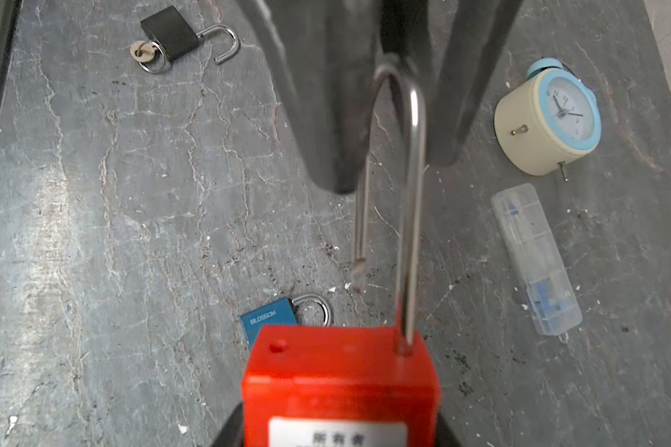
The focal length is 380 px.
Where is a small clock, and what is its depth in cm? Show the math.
Location: (546, 121)
Opposite edges: (511, 161), (583, 85)
Size in the image = √((583 - 511)² + (161 - 85)²) = 105 px
Real size ≈ 9.5 cm
Distance from the camera = focal length · real size / size in the image = 380 · 9.5 / 105 = 34.4 cm
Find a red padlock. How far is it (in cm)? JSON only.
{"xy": [339, 393], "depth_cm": 7.2}
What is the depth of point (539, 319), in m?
0.33
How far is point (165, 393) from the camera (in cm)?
23.7
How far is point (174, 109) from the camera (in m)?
0.28
